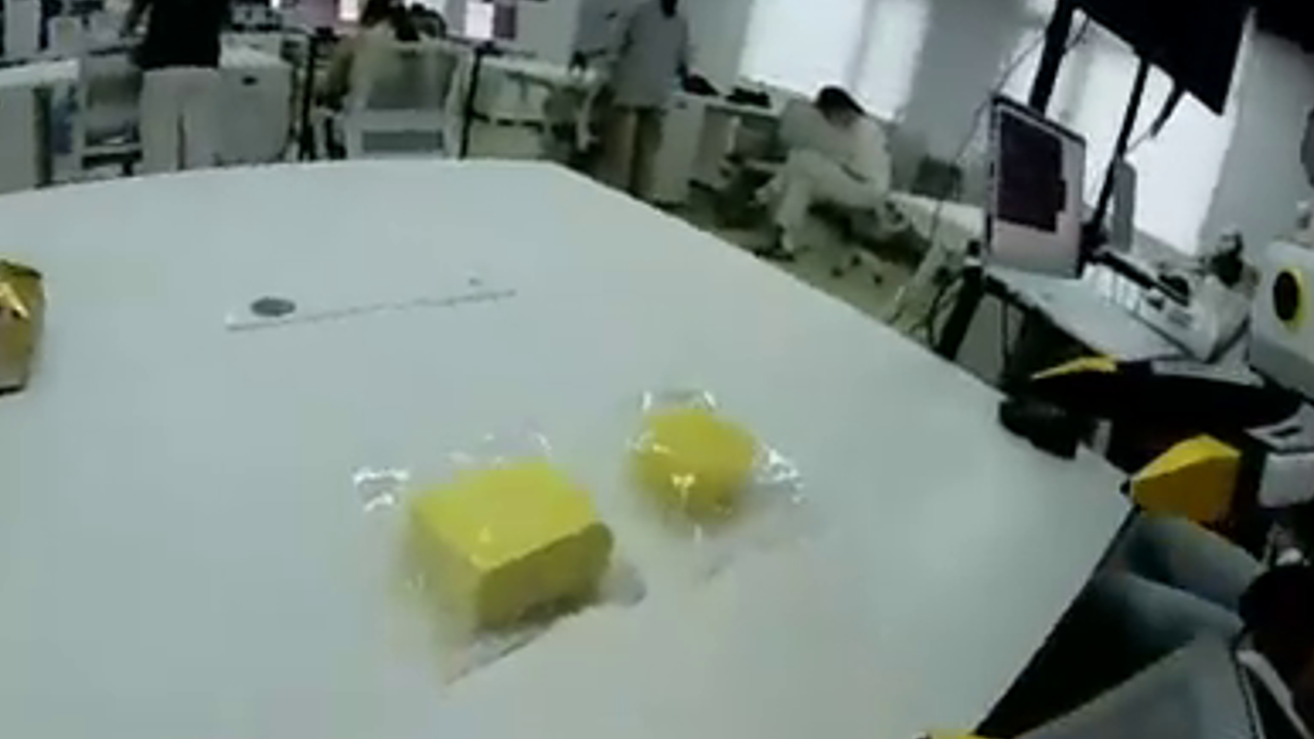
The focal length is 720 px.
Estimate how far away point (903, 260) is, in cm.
433.4
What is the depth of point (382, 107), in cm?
261.1
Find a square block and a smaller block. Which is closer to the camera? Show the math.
Square block: at (502, 536), depth: about 34.7 cm
Smaller block: at (696, 458), depth: about 45.3 cm
Depths: 34.7 < 45.3
Closer: square block
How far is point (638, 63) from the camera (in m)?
3.52
